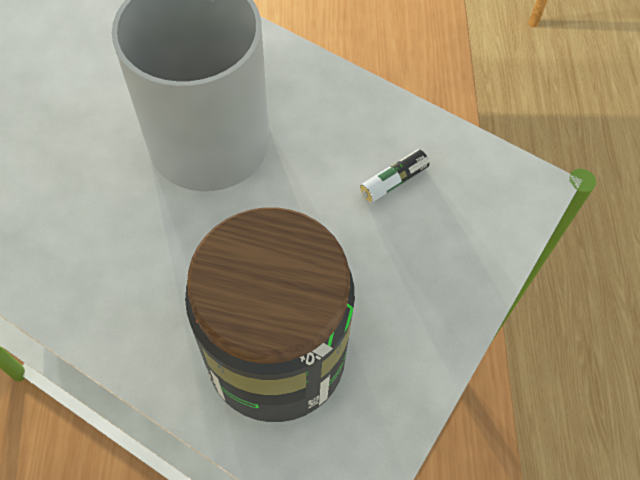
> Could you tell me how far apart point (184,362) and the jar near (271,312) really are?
132 mm
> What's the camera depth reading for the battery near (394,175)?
502 mm
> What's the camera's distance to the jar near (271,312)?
344 mm
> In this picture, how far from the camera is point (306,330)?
340 mm
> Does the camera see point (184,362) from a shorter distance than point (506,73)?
yes
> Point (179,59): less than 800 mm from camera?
yes
